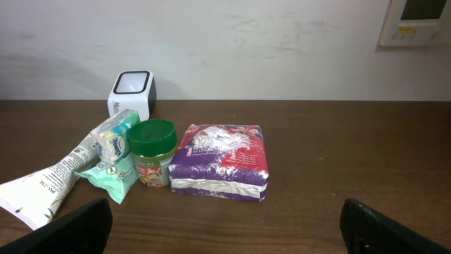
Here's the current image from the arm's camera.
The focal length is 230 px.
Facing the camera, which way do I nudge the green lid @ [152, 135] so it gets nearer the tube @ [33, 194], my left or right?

Right.

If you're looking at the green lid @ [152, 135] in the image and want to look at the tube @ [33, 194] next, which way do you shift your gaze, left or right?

Left.

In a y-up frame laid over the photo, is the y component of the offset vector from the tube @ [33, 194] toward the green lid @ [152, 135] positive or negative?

Positive.

